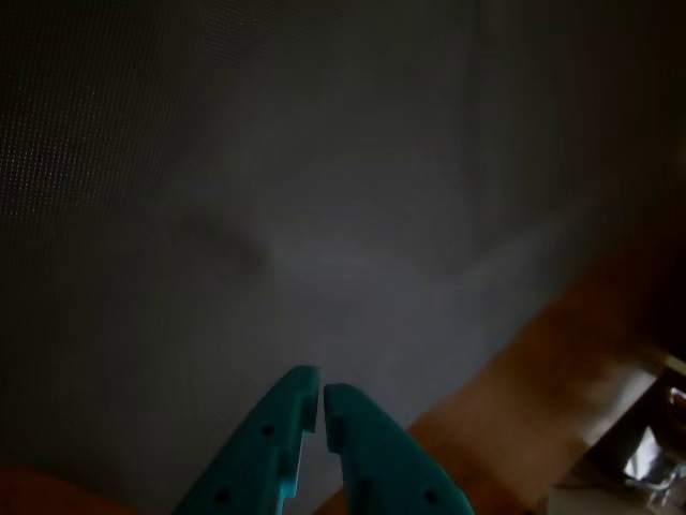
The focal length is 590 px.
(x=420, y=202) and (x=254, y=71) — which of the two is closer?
(x=254, y=71)

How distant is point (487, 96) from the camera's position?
0.628ft

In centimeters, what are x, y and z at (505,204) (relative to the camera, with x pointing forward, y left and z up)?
(22.9, -4.7, 2.0)

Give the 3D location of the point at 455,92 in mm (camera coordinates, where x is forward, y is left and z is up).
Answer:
(183, -22, 52)

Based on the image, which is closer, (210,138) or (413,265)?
(210,138)

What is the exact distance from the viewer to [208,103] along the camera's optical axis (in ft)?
0.469

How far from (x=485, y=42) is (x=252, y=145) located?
0.267 feet

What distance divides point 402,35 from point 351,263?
0.079m

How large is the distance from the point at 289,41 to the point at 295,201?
50 millimetres

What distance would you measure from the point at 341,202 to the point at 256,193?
29 millimetres

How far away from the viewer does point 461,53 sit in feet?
0.575

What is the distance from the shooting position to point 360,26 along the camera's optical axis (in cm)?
15.1

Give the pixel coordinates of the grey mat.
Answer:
(268, 215)

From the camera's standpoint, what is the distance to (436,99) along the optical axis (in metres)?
0.181

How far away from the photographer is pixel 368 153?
0.585ft

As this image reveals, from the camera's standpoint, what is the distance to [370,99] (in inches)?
6.58

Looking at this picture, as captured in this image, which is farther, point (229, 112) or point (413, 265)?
point (413, 265)

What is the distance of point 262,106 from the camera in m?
0.151
